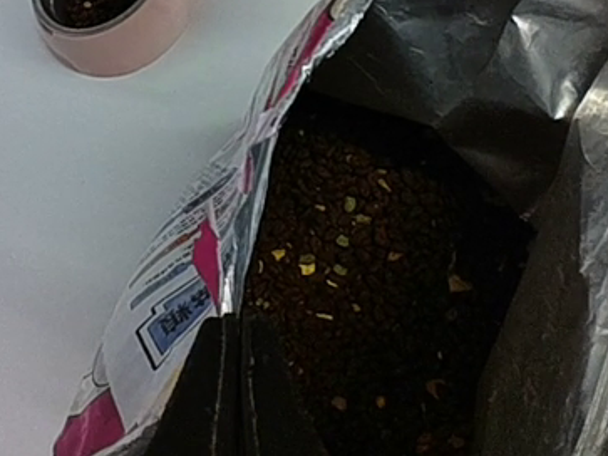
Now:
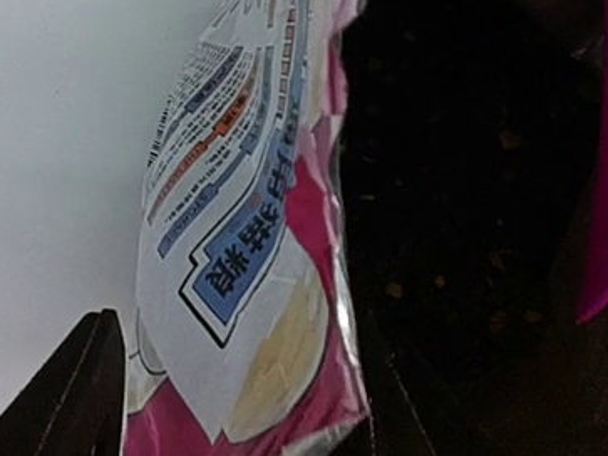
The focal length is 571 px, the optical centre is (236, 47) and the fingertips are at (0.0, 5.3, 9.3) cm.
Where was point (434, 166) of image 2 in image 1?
[386, 297]
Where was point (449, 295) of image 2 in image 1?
[386, 415]
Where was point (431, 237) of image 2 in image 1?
[374, 359]
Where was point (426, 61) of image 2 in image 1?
[392, 205]
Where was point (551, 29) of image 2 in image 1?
[500, 190]
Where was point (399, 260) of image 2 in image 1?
[347, 378]
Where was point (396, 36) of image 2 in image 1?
[372, 182]
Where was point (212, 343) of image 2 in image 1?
[148, 366]
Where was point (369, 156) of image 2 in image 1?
[333, 281]
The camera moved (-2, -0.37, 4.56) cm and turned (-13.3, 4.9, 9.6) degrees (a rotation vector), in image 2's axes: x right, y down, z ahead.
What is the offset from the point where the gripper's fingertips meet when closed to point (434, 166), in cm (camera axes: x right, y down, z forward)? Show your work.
In image 1: (386, 297)
Lens distortion: too large to triangulate
Depth by eye: about 24.1 cm
Right of the camera: about 8.9 cm
Down from the camera: about 5.3 cm
Offset = (right, down, depth) - fingertips = (8.9, 5.3, 24.1) - (0.0, 5.3, 9.3) = (8.9, 0.0, 14.8) cm
Would closing now pinch that exact spot? no
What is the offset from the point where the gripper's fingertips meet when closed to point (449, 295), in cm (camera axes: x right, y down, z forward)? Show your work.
In image 1: (386, 415)
Lens distortion: too large to triangulate
Depth by eye: about 23.5 cm
Right of the camera: about 9.9 cm
Down from the camera: about 11.5 cm
Offset = (right, down, depth) - fingertips = (9.9, 11.5, 23.5) - (0.0, 5.3, 9.3) = (9.9, 6.2, 14.2) cm
Would closing now pinch that exact spot? no
